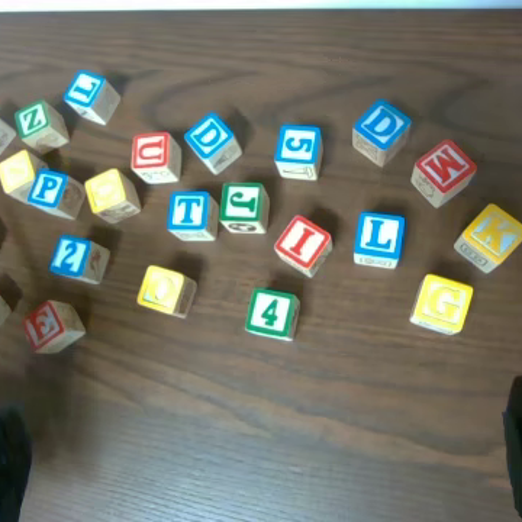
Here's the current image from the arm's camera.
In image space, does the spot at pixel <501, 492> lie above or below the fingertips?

In the picture, the spot at pixel <501, 492> is below the fingertips.

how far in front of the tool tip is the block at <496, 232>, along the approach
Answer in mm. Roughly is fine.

Looking down the gripper's axis, the fingertips are behind the block at <496, 232> by 211mm.

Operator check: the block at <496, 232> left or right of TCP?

In this image, the block at <496, 232> sits on the gripper's right.

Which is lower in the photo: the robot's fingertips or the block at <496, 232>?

In the photo, the robot's fingertips appear lower than the block at <496, 232>.

